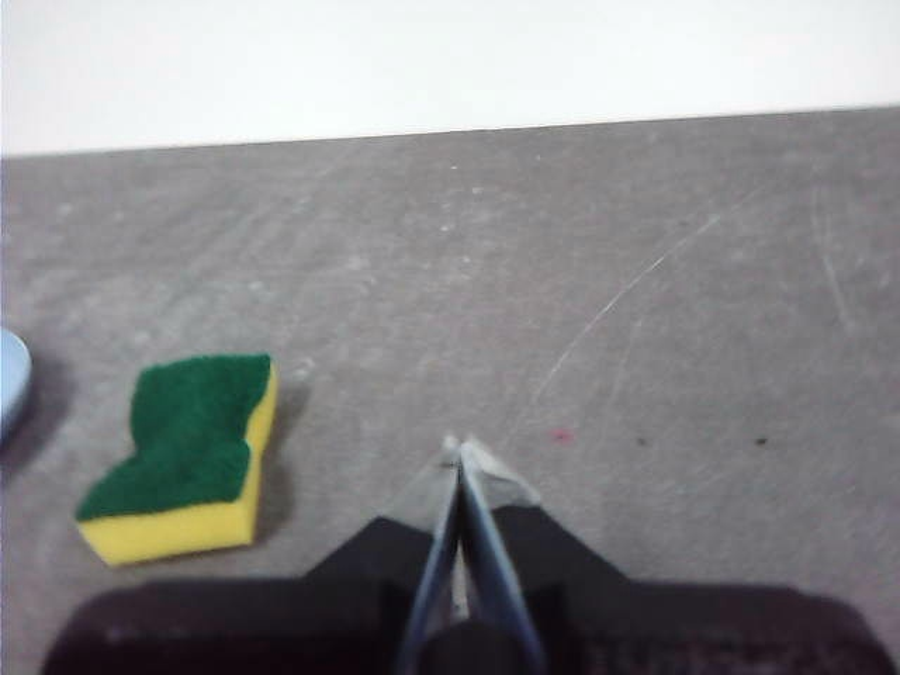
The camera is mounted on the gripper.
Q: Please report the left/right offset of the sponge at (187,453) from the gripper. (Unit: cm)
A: The left-right offset of the sponge at (187,453) with respect to the end effector is 11.8 centimetres left.
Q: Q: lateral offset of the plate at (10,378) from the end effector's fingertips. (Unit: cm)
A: To line the gripper up with the plate at (10,378), it needs to move 26.3 centimetres left.
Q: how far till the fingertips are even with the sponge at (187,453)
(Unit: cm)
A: Looking down the gripper's axis, the fingertips are behind the sponge at (187,453) by 12.3 centimetres.
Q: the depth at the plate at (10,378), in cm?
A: The distance between the lens and the plate at (10,378) is 37.2 centimetres.
